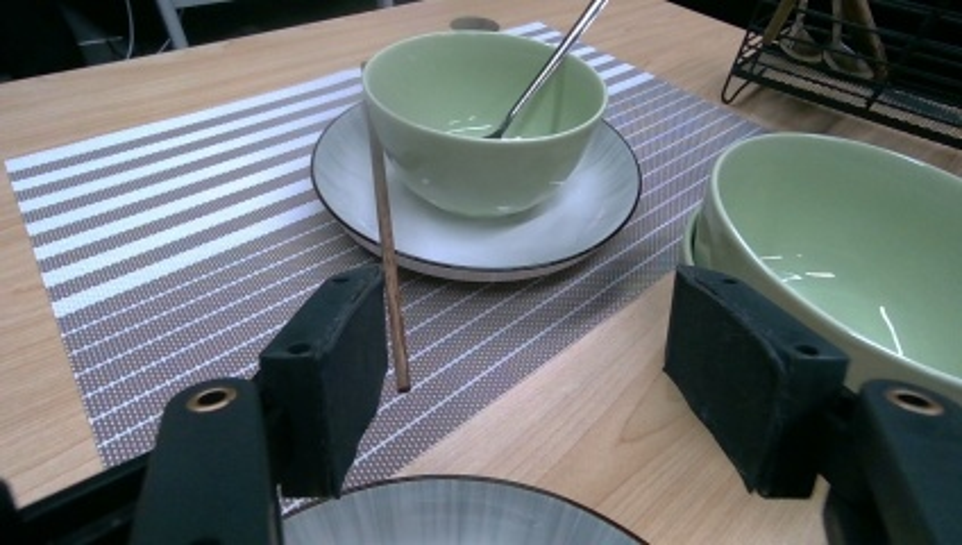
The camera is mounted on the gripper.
(1) Quick one: depth of the white plate at column 518, row 246 in centimeters?
Solution: About 26.0 centimetres from the camera.
(2) The green bowl at column 450, row 78 width in centimeters?
Solution: roughly 10.3 centimetres
(3) distance from camera to the green bowl at column 450, row 78 in centimeters?
Solution: Depth: 29.2 centimetres.
